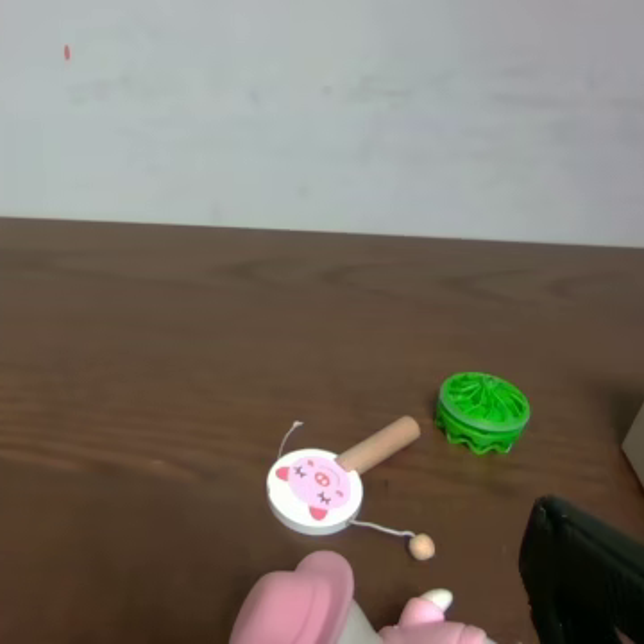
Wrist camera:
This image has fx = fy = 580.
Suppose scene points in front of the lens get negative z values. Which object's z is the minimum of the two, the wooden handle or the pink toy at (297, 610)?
The wooden handle.
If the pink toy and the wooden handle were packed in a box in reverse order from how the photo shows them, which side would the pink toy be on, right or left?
Right.
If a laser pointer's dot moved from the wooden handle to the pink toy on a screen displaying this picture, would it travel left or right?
Left.
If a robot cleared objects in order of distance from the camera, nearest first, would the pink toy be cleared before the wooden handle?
Yes.
